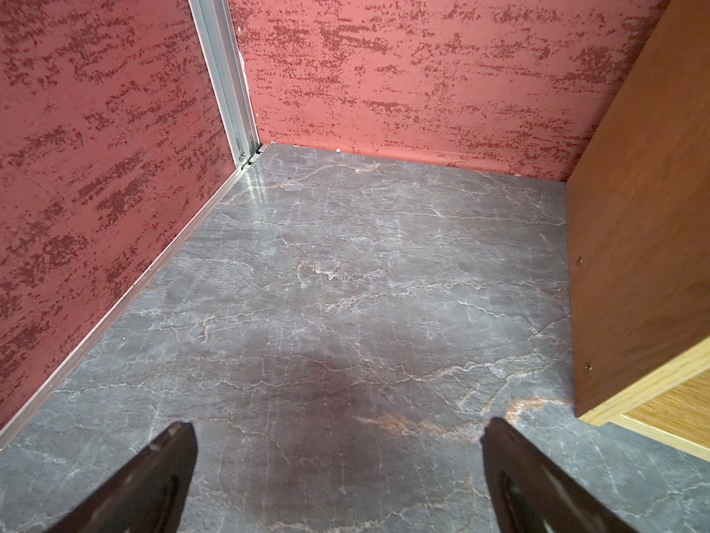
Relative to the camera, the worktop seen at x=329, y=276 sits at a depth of 26.8 cm.
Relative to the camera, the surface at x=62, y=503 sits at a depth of 16.0 cm.
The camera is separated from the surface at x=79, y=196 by 25.0 cm.
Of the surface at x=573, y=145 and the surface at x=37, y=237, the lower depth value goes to the surface at x=37, y=237.
